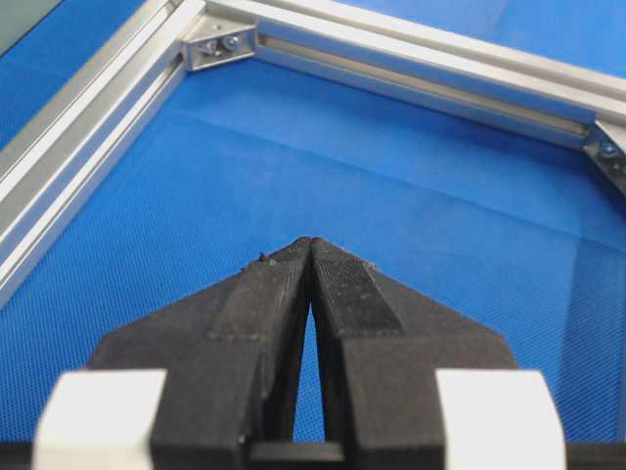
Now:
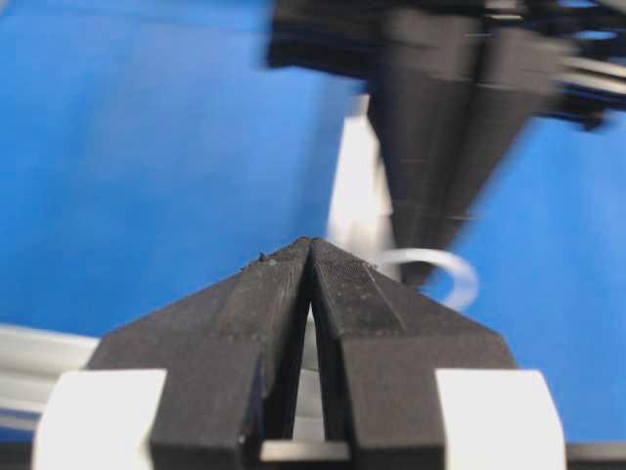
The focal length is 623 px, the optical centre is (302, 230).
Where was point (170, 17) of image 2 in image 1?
[380, 158]
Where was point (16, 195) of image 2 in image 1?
hidden
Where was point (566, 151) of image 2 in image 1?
out of view
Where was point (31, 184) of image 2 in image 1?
hidden
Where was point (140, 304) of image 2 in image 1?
out of view
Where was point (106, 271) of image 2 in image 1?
out of view
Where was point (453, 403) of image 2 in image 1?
on the gripper
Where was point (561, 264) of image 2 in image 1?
out of view
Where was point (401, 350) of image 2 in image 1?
on the gripper
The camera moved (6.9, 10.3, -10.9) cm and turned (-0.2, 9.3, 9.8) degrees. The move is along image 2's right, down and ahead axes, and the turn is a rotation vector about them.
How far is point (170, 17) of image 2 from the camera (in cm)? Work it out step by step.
Match in image 1: (380, 158)
Lens distortion: small
Without the rotation = (380, 158) rotated by (0.2, -9.3, -9.8) degrees = (265, 153)
Parallax in y = 153 - 17 = 136 px
Pixels from centre = 153 - 230 = -77 px
Depth = (focal length * move down - pixels from centre * move ahead) / parallax = (623 * 10.3 - (-77) * (-10.9)) / 136 = (6416.9 - 839.3) / 136 = 5577.6 / 136 = 41.0 cm
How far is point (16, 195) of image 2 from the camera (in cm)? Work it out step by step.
Match in image 1: hidden, so can't triangulate
Estimated depth ≈ 30.7 cm
